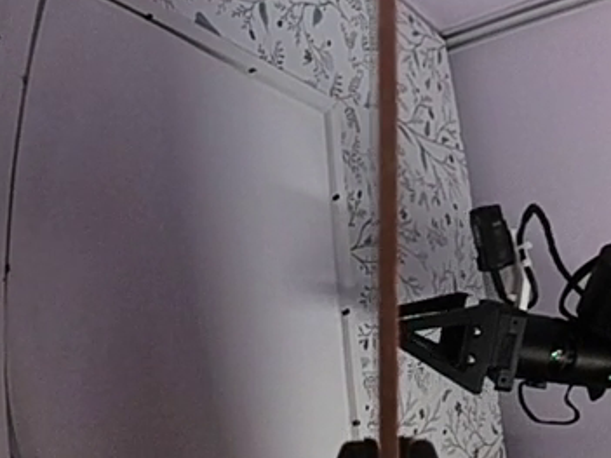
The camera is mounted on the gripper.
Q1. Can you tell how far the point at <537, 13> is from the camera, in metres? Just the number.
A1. 0.861

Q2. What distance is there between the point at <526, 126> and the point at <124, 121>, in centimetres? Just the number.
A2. 69.3

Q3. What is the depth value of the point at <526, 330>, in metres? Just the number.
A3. 0.444

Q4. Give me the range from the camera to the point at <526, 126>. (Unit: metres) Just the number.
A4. 0.878

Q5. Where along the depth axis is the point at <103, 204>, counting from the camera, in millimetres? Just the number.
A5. 351

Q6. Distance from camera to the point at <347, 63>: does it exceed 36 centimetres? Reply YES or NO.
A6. YES.

